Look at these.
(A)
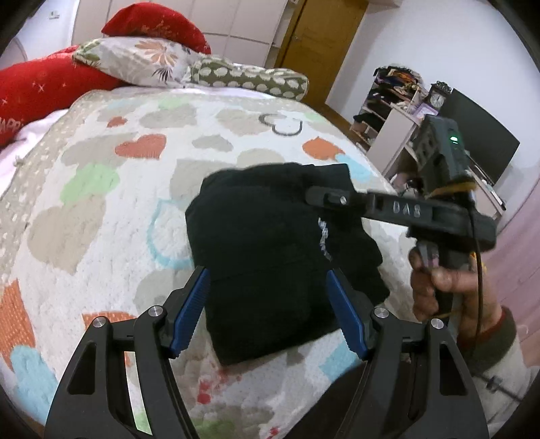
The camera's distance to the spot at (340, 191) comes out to 169 millimetres.
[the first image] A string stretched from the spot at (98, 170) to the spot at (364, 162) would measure 535 millimetres.
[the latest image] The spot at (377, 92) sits 1716 millimetres from the camera.
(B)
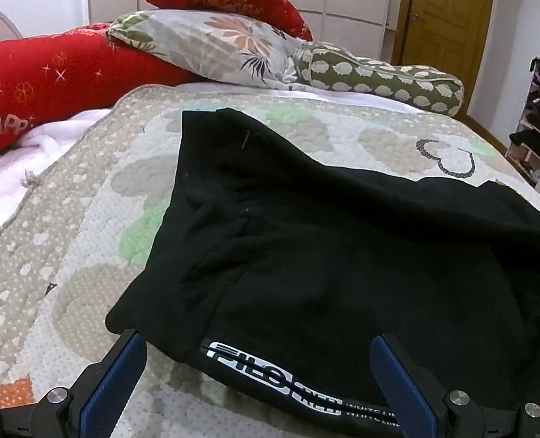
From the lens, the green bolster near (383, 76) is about 602 millimetres away.
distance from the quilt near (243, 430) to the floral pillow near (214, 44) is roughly 640 millimetres
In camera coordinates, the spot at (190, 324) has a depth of 144 millimetres.
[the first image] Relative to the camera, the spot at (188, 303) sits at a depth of 84 millimetres.
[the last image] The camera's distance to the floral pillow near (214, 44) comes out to 540 millimetres.
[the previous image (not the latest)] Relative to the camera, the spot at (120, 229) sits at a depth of 179 millimetres.
